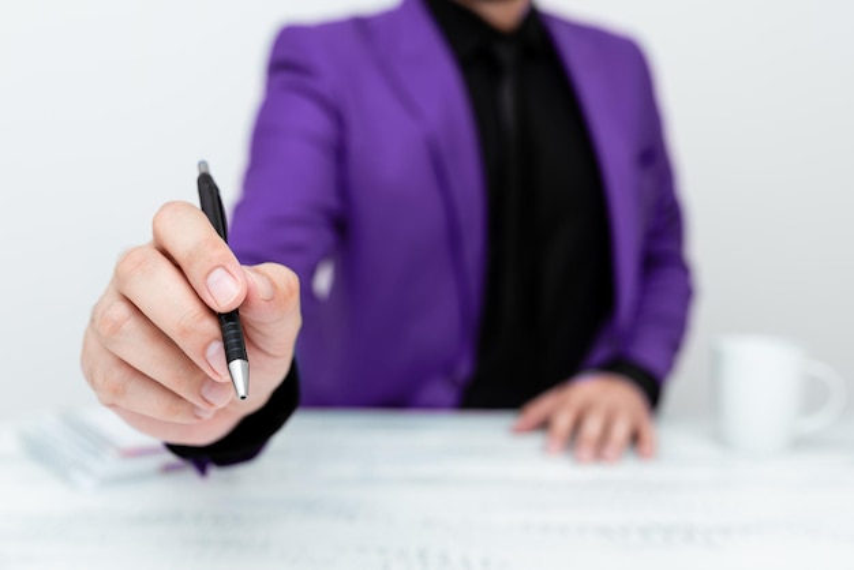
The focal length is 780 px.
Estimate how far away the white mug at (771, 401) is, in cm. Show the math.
Edge pixels: (714, 393), (847, 393)
Actual size ≈ 14.7 cm
Size in the image = 847 − 714 = 133 px
Depth = focal length × actual size ÷ size in the image = 780 × 14.7 ÷ 133 = 86.2 cm
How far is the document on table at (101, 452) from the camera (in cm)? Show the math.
Edge pixels: (19, 428), (185, 467)
Actual size ≈ 17.0 cm
Size in the image = √((185 − 19)² + (467 − 428)²) = 171 px
Depth = focal length × actual size ÷ size in the image = 780 × 17.0 ÷ 171 = 77.5 cm
